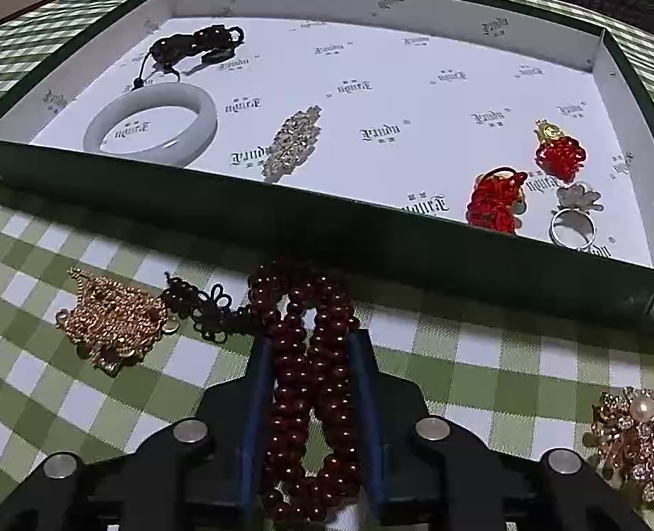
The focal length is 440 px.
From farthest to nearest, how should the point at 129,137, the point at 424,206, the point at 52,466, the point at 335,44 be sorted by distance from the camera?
1. the point at 335,44
2. the point at 129,137
3. the point at 424,206
4. the point at 52,466

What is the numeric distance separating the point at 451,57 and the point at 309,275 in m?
0.18

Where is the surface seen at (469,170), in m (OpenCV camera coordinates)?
(0.061, -0.040, 0.175)

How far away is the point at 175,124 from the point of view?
0.653 feet

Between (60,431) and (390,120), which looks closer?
(60,431)

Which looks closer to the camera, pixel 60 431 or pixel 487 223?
pixel 60 431

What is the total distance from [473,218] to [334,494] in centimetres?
10.8

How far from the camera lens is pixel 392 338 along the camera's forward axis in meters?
0.13

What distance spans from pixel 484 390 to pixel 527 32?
0.773 feet

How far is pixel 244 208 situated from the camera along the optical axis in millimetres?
133

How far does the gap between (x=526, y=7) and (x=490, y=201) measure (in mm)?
172

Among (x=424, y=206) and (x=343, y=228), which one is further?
(x=424, y=206)

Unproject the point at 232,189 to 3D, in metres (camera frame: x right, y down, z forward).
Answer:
(-0.028, -0.023, 0.126)

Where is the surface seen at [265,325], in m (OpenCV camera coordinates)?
(-0.019, 0.019, 0.133)

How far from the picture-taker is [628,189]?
16.9cm

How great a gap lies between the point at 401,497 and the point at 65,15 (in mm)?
502

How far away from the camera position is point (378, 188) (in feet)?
0.56

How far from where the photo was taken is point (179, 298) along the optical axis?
0.14m

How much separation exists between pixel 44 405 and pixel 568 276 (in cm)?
17.1

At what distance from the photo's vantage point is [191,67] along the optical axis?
235 mm

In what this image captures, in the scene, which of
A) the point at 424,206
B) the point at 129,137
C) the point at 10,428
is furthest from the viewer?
the point at 129,137

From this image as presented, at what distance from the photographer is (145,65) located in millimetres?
242

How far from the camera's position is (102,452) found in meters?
0.11
